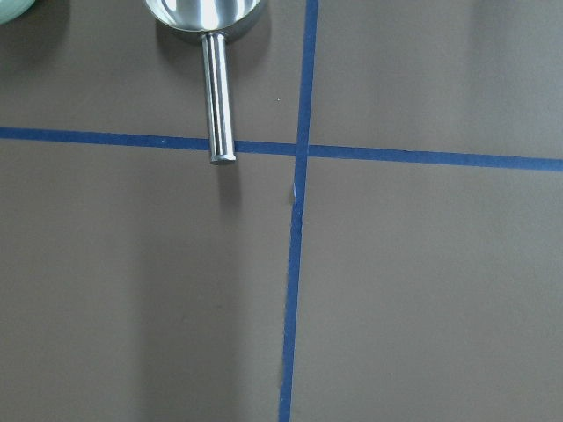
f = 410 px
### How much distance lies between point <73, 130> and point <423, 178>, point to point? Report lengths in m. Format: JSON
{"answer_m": 0.302}

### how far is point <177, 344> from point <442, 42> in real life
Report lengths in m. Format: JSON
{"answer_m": 0.342}

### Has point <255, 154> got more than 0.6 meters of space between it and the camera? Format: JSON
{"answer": false}

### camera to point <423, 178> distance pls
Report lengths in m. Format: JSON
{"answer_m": 0.345}

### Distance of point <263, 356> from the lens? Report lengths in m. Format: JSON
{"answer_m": 0.352}

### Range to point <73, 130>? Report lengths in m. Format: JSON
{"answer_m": 0.349}

